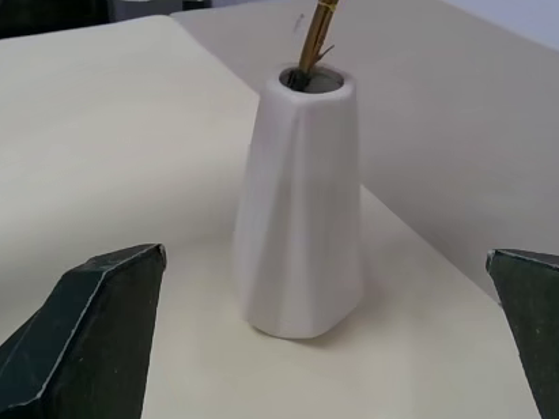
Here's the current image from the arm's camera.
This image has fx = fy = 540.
Determine whether the slim vase at (298,271) is wider than 3 cm.
A) No B) Yes

B)

Camera-to-slim vase at (298,271) range?
A) 16.7 cm B) 28.0 cm

B)

